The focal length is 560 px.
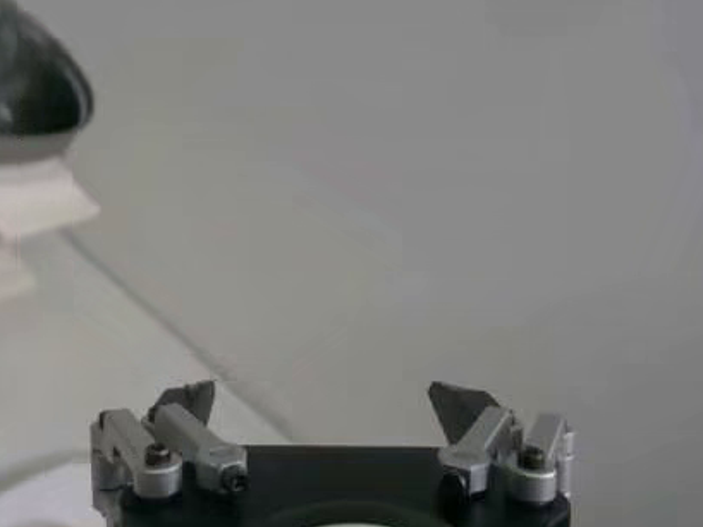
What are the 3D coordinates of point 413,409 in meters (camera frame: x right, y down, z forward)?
(0.061, 0.150, 0.585)

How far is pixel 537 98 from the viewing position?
0.493m

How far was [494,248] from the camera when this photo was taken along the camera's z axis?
530 mm

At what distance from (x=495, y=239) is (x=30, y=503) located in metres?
0.423

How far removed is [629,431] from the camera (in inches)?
21.23

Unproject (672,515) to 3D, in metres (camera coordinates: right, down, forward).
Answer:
(0.294, 0.233, 0.547)

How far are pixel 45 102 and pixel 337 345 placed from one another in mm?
353

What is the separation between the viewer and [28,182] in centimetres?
29.7

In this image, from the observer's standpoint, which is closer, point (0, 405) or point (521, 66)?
point (0, 405)

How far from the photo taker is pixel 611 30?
0.470 meters

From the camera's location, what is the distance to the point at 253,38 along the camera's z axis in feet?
1.761

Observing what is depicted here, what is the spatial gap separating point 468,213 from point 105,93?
0.402 meters

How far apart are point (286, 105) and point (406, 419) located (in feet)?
1.117

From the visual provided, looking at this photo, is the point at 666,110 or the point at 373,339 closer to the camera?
the point at 666,110

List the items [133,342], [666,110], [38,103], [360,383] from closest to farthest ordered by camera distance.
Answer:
[38,103] → [666,110] → [133,342] → [360,383]

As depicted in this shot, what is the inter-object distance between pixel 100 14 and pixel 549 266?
517 mm

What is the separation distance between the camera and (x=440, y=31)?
0.499 meters

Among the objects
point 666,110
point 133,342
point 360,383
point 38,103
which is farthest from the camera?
point 360,383

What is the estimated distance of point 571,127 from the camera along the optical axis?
49.3 centimetres

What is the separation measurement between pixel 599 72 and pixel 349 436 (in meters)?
0.420

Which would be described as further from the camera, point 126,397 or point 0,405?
point 126,397

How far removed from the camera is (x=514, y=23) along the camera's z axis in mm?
485

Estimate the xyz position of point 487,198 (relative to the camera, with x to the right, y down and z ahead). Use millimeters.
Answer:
(121, -59, 521)
